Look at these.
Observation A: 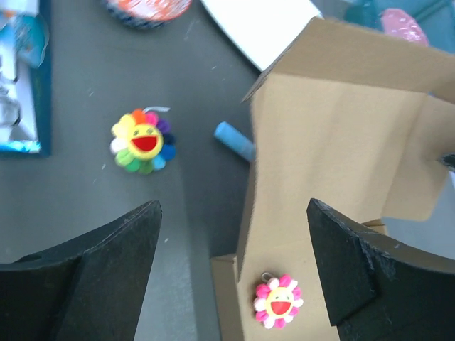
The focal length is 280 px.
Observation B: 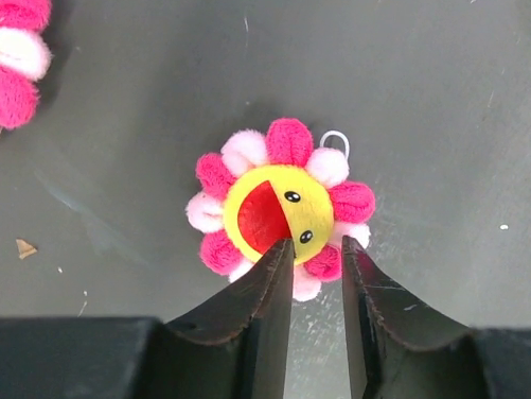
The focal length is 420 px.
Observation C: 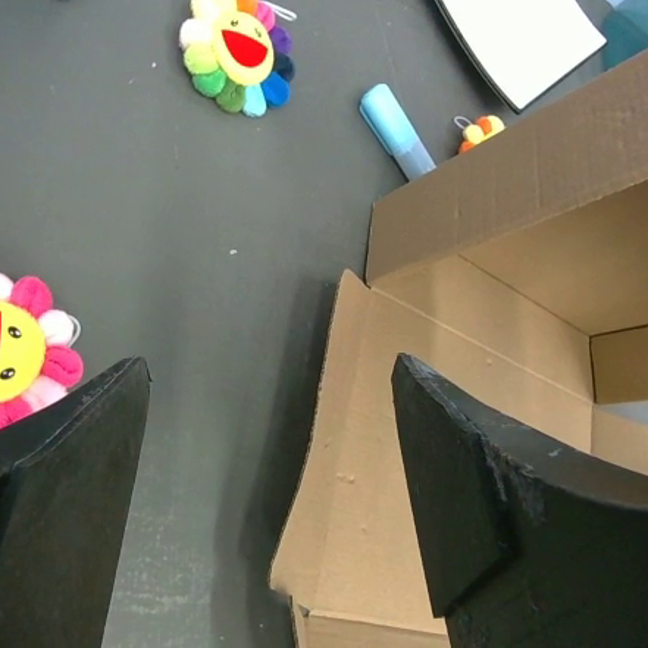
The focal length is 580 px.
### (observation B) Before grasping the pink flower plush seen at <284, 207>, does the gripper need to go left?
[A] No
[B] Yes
[B] Yes

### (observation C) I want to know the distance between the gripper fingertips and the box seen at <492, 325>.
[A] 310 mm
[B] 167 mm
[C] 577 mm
[A] 310 mm

